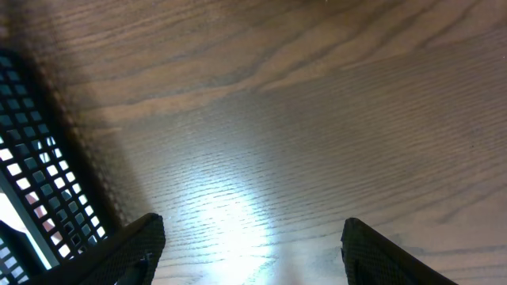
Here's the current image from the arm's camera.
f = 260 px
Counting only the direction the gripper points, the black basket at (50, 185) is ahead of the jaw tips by 10.7 cm.
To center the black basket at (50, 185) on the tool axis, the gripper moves 17.0 cm to the left and 5.2 cm down.
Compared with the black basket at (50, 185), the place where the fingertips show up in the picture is lower.
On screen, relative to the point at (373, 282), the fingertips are higher.
